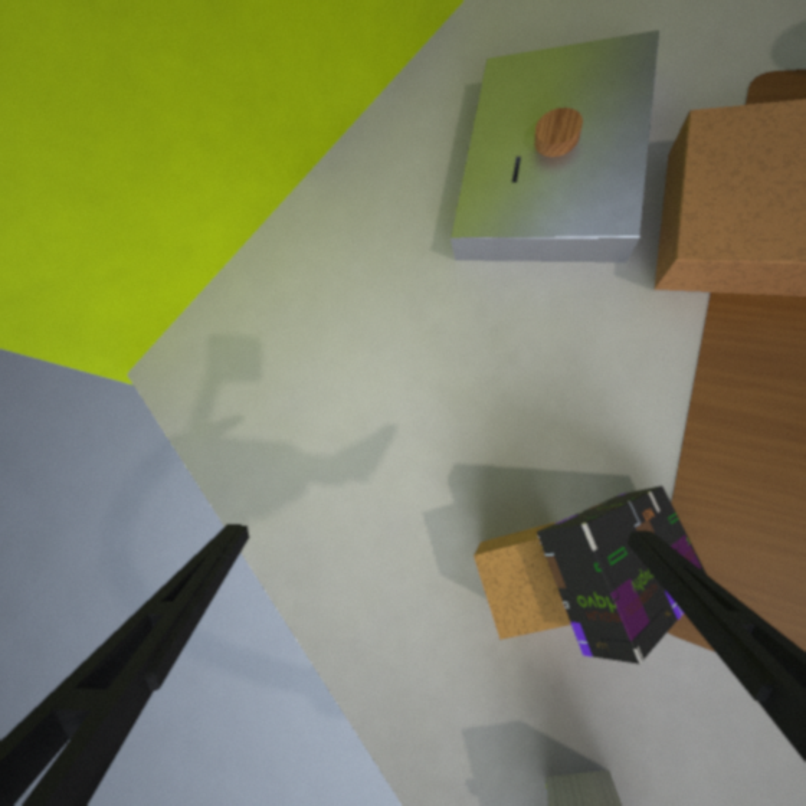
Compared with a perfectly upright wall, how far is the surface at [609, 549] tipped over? 40 deg
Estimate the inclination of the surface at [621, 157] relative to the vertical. 90 deg
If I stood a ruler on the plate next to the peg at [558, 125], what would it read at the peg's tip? 0.5 in
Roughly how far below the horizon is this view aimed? 69 deg
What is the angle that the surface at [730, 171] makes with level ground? 0 deg
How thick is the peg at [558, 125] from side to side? 1.4 in
